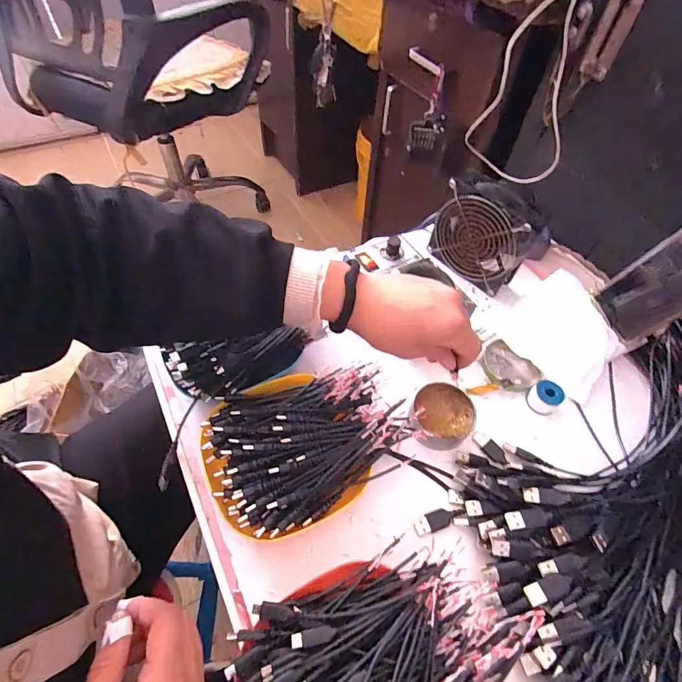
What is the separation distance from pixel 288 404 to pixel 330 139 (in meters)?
1.064

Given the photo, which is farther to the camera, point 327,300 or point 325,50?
point 325,50

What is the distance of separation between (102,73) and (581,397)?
105.7 cm

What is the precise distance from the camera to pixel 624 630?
281 mm

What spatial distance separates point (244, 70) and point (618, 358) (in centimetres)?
102.9

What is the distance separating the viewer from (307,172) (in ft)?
4.443

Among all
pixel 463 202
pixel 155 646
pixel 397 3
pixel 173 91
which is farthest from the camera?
pixel 173 91

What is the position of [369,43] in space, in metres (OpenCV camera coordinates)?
(0.059, -0.608, 0.795)

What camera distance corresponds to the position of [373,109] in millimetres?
1050

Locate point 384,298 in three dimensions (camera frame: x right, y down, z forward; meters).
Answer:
(0.033, -0.032, 0.296)

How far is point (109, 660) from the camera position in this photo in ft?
0.794

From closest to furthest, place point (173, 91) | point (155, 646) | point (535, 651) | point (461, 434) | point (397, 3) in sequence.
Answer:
point (155, 646)
point (535, 651)
point (461, 434)
point (397, 3)
point (173, 91)

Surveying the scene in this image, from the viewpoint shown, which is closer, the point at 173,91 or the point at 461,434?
the point at 461,434

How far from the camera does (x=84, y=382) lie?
70.2 cm

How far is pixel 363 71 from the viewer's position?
3.043 ft

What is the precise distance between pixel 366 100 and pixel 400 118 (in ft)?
0.714

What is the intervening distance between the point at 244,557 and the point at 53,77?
1081 millimetres

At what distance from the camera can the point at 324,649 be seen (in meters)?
0.254

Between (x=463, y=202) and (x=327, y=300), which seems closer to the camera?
(x=327, y=300)

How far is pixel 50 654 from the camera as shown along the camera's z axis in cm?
21.9

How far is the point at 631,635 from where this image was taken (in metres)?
0.280

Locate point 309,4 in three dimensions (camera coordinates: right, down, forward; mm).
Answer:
(-76, -809, 936)

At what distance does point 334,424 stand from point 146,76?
2.817ft
